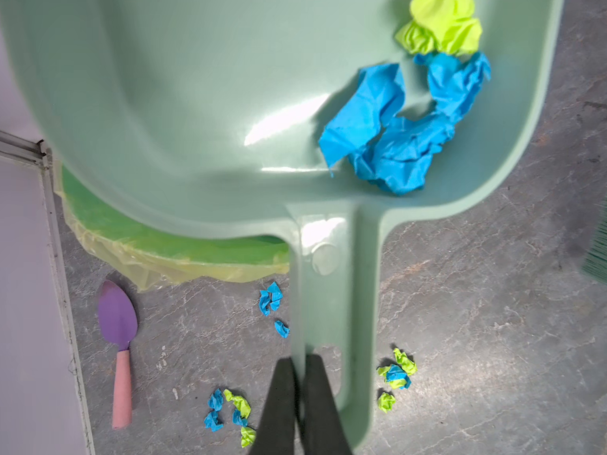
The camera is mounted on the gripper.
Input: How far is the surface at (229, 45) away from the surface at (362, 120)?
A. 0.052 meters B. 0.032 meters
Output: A.
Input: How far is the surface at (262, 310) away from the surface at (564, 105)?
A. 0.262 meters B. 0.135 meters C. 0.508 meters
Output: C.
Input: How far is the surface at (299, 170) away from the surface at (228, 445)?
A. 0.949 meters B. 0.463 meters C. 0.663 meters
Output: B.
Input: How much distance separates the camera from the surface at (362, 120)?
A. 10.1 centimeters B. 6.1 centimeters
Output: A.
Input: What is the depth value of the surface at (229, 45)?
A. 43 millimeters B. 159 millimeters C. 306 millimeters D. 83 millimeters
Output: D.
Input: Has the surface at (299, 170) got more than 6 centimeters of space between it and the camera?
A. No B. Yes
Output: B.
